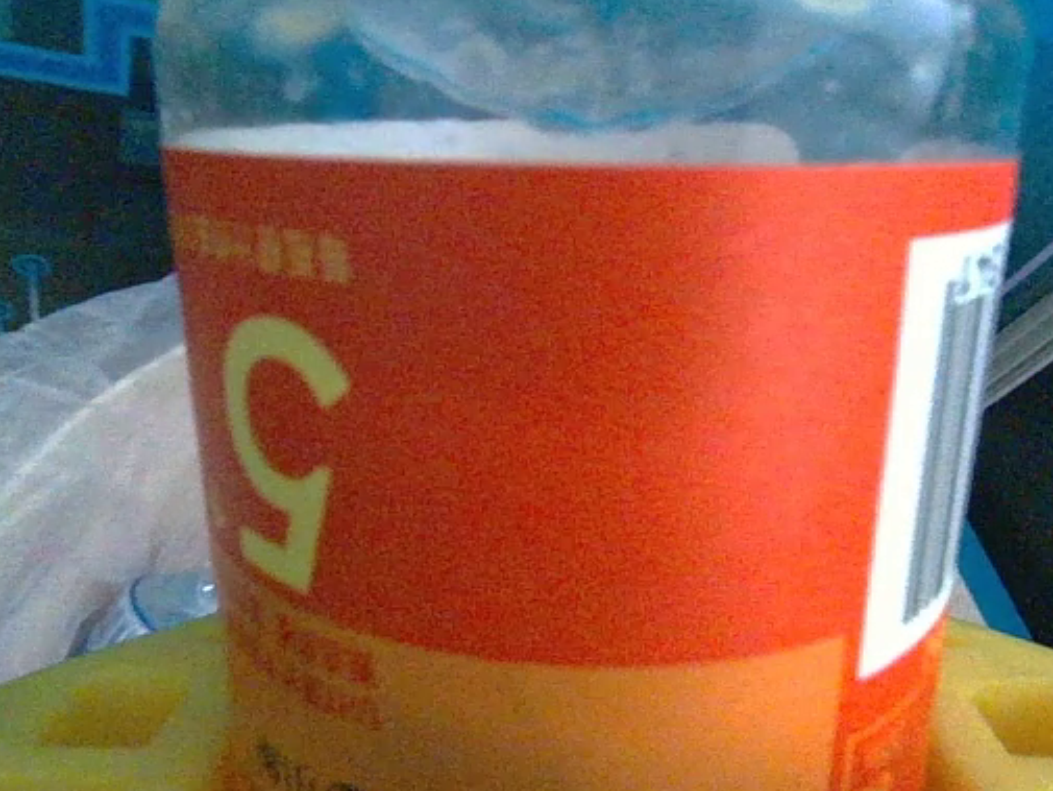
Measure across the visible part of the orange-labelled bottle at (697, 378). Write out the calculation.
Physical span ≈ 5.7 cm
Edge pixels: (192, 378), (983, 378)
Span in the image = 983 − 192 = 791 px
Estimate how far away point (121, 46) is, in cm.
34.8
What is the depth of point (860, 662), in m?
0.05
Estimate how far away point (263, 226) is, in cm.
5.1
